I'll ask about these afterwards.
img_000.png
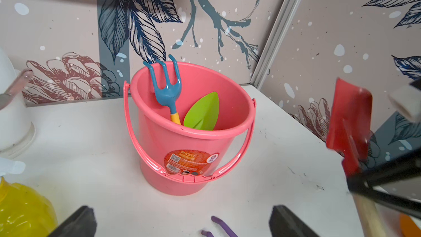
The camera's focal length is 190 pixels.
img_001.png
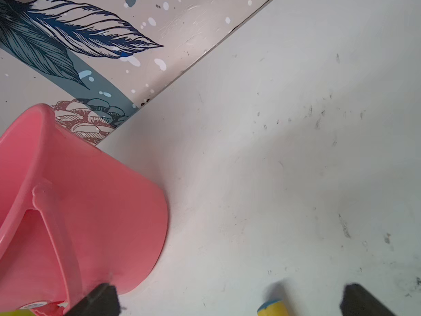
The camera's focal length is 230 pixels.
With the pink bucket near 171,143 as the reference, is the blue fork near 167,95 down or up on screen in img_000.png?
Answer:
up
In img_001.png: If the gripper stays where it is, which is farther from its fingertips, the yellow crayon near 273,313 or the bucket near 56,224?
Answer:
the bucket
